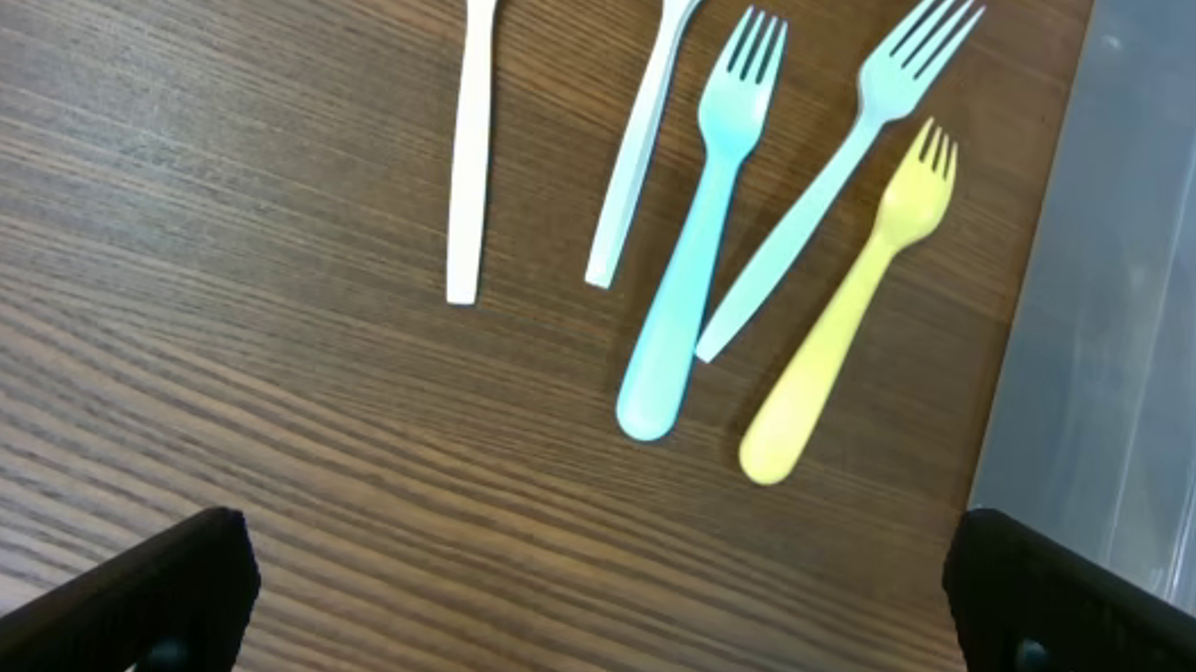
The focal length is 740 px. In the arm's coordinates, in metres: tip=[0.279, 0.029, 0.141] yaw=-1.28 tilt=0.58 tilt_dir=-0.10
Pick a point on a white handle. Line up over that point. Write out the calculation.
White handle: pixel (634, 157)
Spot straight below the gripper: (489, 418)
Error right in the image ≈ 0.049 m
Error up in the image ≈ 0.091 m
Image right, in the arm's axes = (cos(yaw), sin(yaw)) = (cos(-1.28), sin(-1.28)) = (0.287, -0.958)
Image up, in the arm's axes = (-sin(yaw), cos(yaw)) = (0.958, 0.287)
Move = error right × image right + error up × image up = 0.049 × (0.287, -0.958) + 0.091 × (0.958, 0.287) = (0.101, -0.021) m
New position = tip + move = (0.279, 0.029) + (0.101, -0.021) = (0.380, 0.008) m
Distance to move = √(0.101² + (-0.021)²) = 0.103 m
Lined up already (within 0.02 m)? 0.103 ≥ 0.02, so no
